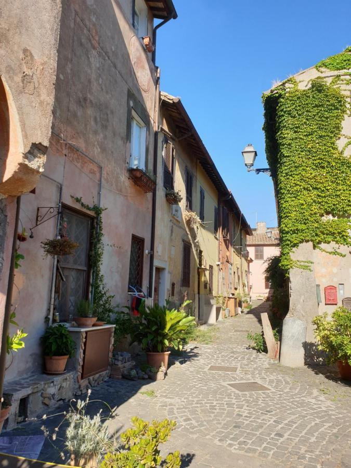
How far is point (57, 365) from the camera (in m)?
5.086
